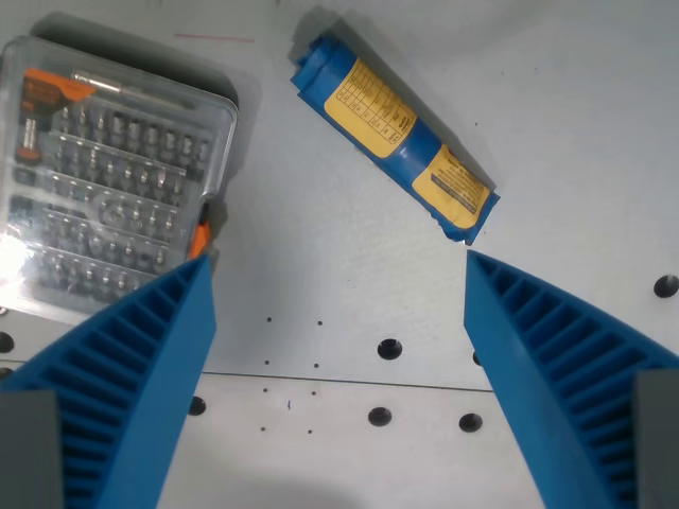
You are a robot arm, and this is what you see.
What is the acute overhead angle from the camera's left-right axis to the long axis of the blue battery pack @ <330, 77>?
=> about 43°
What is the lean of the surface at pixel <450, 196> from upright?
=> about 87°
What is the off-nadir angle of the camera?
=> about 23°
